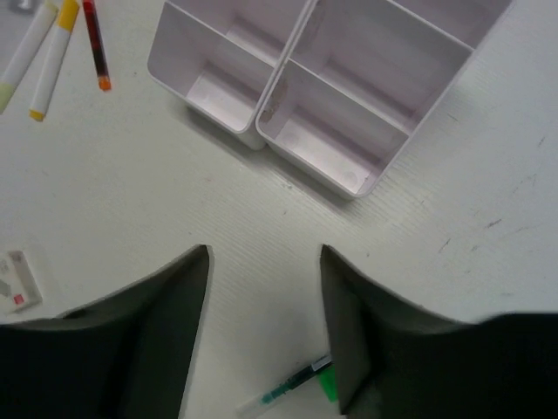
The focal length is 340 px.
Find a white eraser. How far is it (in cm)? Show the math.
Pixel: (20, 292)
Edge pixels: (2, 254), (23, 308)
Apparent size = √((23 - 2)² + (308 - 254)²) = 58 px
Real size ≈ 5.6 cm
Depth = focal length × real size / apparent size = 340 × 5.6 / 58 = 32.8 cm
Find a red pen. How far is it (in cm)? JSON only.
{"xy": [93, 21], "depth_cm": 33.2}
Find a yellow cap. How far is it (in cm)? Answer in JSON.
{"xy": [66, 15], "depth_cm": 33.3}
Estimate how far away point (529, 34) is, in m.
0.287
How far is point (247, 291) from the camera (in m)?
0.312
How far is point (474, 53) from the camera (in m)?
0.185
